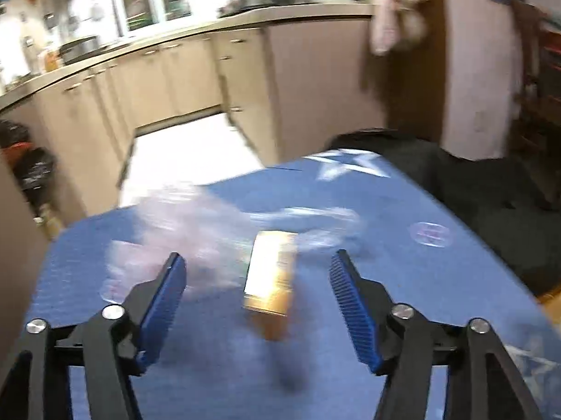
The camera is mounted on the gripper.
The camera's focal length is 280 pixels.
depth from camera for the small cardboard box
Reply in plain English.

I'd say 0.224 m.

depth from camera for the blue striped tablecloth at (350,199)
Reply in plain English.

I'd say 0.372 m.

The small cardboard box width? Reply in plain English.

About 0.038 m, judging by the image.

